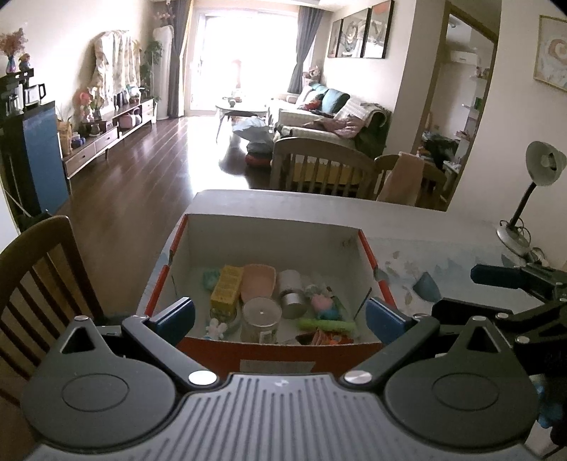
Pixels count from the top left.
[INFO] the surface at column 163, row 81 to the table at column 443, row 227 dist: 4644 mm
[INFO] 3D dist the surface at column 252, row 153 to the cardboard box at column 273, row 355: 2544 mm
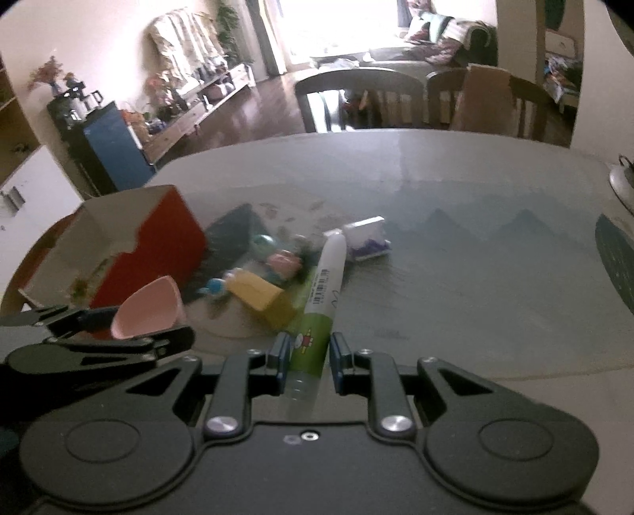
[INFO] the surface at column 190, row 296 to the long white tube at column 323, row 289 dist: 259 mm
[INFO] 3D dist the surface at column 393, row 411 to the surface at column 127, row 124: 2844 mm
